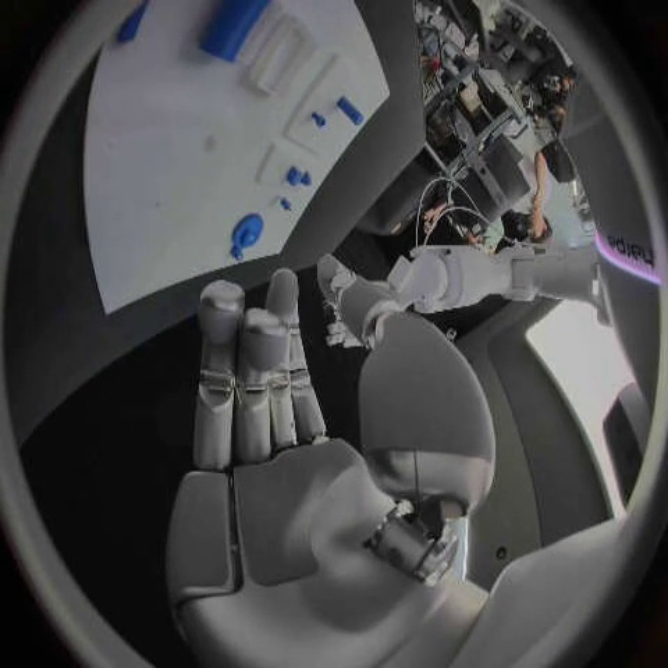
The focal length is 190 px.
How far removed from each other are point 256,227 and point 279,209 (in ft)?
0.20

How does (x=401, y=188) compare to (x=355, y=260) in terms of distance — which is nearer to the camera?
(x=401, y=188)

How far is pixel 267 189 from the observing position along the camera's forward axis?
10.22 inches

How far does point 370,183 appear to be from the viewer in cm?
50.8

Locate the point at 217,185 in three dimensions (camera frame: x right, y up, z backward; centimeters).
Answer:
(-14.2, 15.1, -18.4)

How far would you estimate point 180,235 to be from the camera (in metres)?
0.19

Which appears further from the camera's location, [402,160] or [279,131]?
[402,160]

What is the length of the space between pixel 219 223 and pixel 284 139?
13.7cm

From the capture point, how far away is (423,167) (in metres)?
1.00

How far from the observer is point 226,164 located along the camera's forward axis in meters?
0.17

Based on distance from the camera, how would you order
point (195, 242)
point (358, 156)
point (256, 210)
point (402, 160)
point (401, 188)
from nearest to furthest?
1. point (195, 242)
2. point (256, 210)
3. point (358, 156)
4. point (402, 160)
5. point (401, 188)

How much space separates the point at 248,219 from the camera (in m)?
0.27

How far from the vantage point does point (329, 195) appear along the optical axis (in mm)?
418

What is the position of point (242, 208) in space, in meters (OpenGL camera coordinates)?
(-0.136, 0.158, -0.250)

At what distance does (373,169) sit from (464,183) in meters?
0.99

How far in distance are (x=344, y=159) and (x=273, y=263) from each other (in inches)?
11.50

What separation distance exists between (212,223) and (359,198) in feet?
1.59

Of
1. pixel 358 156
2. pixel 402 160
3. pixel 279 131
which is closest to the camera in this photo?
pixel 279 131

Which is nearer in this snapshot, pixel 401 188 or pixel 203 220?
pixel 203 220

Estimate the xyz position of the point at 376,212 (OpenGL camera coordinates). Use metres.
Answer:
(0.372, 0.756, -1.313)

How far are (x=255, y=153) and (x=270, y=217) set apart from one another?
0.14 m

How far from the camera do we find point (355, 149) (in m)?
0.32

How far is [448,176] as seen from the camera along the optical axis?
2.786ft
